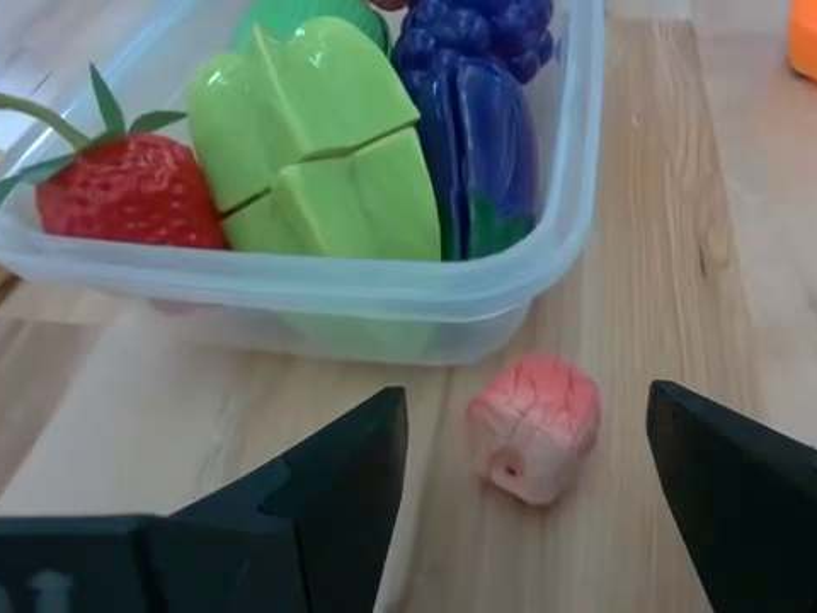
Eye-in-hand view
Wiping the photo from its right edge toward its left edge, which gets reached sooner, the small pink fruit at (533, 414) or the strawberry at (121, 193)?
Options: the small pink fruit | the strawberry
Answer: the small pink fruit
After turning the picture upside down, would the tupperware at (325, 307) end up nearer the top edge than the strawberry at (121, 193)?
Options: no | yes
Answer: yes
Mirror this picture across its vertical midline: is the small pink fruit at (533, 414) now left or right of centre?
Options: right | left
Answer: left
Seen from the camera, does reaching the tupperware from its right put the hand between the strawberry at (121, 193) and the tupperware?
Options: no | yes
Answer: no
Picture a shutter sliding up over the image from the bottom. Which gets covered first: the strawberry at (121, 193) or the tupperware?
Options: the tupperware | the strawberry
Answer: the tupperware
